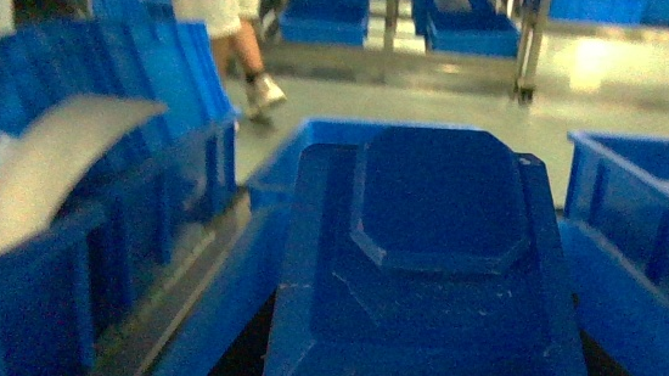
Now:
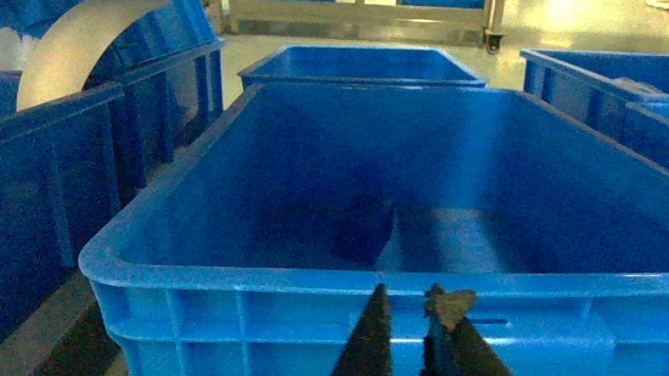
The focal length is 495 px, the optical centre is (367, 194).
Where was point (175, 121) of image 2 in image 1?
[176, 214]
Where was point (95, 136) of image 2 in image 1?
[62, 279]
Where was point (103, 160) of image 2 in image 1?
[74, 301]
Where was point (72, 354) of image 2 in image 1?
out of view
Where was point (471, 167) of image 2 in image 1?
hidden
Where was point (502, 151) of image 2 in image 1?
hidden
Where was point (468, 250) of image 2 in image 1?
out of view
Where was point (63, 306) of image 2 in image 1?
out of view
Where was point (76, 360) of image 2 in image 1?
out of view
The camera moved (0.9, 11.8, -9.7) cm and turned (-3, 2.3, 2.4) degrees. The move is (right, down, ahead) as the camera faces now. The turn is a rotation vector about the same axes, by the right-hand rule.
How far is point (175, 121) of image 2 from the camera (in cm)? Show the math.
Match in image 1: (176, 214)
Lens distortion: small
Without the rotation = (176, 214) rotated by (3, -2.3, -2.4) degrees = (154, 197)
Parallax in y = 197 - 121 = 76 px
Pixels from centre = 197 - 194 = 3 px
Depth = (focal length * move down - pixels from centre * move ahead) / parallax = (495 * 11.8 - 3 * (-9.7)) / 76 = (5841 - (-29.1)) / 76 = 5870.1 / 76 = 77.2 cm
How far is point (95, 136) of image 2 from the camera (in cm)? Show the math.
Match in image 1: (62, 279)
Lens distortion: small
Without the rotation = (62, 279) rotated by (3, -2.3, -2.4) degrees = (40, 268)
Parallax in y = 268 - 136 = 132 px
Pixels from centre = 268 - 194 = 74 px
Depth = (focal length * move down - pixels from centre * move ahead) / parallax = (495 * 11.8 - 74 * (-9.7)) / 132 = (5841 - (-717.8)) / 132 = 6558.8 / 132 = 49.7 cm
